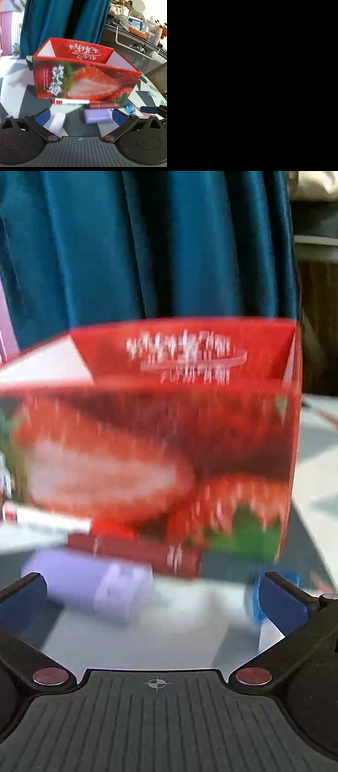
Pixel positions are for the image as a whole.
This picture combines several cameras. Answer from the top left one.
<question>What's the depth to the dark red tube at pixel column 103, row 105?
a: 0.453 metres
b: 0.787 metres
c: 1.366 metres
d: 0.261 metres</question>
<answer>d: 0.261 metres</answer>
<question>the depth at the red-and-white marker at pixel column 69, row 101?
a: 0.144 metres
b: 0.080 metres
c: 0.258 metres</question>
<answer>c: 0.258 metres</answer>
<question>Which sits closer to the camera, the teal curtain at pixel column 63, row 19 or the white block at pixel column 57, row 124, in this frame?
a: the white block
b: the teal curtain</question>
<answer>a: the white block</answer>
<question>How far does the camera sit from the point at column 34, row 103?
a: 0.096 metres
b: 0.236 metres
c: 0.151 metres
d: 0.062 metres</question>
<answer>b: 0.236 metres</answer>
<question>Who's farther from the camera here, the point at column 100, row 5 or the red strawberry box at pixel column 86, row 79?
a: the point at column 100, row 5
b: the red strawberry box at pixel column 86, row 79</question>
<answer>a: the point at column 100, row 5</answer>
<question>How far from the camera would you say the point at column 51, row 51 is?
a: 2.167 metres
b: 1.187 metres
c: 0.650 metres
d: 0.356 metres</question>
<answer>d: 0.356 metres</answer>
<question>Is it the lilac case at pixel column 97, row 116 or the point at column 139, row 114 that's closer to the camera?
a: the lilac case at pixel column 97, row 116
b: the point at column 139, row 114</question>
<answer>a: the lilac case at pixel column 97, row 116</answer>
